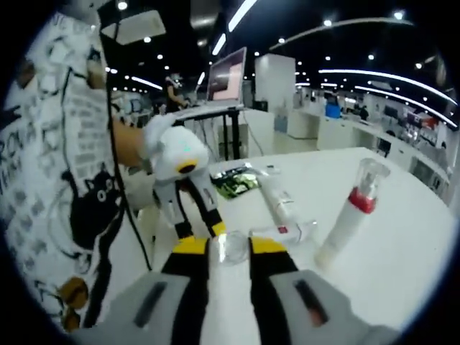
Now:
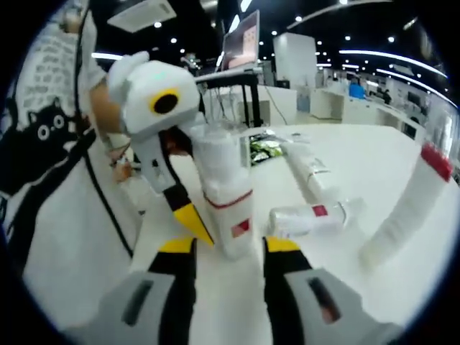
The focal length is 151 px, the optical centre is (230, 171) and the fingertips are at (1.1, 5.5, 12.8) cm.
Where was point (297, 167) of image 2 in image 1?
[268, 197]
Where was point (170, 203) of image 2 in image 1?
[178, 232]
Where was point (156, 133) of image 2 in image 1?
[173, 181]
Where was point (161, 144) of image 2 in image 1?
[177, 189]
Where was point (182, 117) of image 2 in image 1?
[194, 173]
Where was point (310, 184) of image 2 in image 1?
[278, 211]
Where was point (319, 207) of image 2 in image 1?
[282, 227]
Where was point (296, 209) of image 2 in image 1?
[266, 229]
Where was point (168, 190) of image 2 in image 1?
[178, 224]
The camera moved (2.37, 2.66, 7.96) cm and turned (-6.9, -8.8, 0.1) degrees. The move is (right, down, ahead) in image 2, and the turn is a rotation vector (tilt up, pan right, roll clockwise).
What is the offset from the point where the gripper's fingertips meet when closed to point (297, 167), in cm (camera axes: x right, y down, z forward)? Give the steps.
In image 1: (268, 197)
Lens distortion: too large to triangulate
Depth by eye ≈ 23.0 cm
Right of the camera ≈ 11.0 cm
Down from the camera ≈ -0.7 cm
From the fingertips = (right, down, depth) − fingertips = (11.0, -0.7, 23.0) − (1.1, 5.5, 12.8) = (9.9, -6.2, 10.2) cm
If I closed now, would that point be between the fingertips? no
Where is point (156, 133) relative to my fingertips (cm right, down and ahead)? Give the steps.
In image 1: (173, 181)
Lens distortion: too large to triangulate
Depth by eye ≈ 13.8 cm
Right of the camera ≈ -7.6 cm
Down from the camera ≈ -3.9 cm
From the fingertips = (right, down, depth) − fingertips = (-7.6, -3.9, 13.8) − (1.1, 5.5, 12.8) = (-8.7, -9.4, 1.0) cm
If I closed now, would that point be between the fingertips? no
